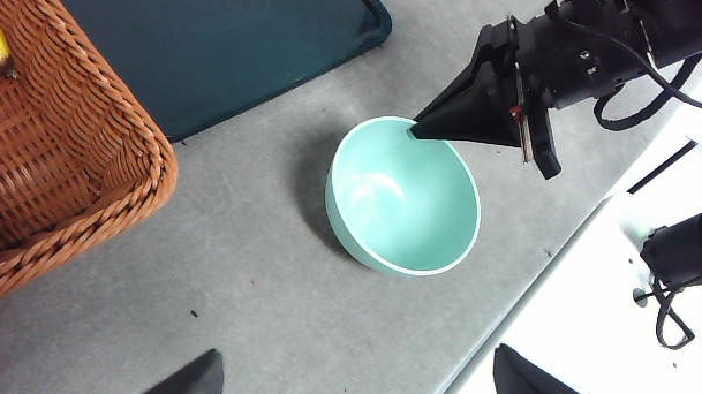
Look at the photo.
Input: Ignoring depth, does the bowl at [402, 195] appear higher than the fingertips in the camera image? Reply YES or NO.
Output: YES
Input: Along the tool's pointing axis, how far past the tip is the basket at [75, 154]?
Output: 21.6 centimetres
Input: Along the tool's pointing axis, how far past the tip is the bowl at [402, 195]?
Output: 31.1 centimetres
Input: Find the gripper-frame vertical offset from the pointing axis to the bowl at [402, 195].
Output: down 4.9 centimetres
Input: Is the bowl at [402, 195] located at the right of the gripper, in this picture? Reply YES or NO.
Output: YES
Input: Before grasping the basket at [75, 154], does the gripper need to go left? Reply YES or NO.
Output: YES
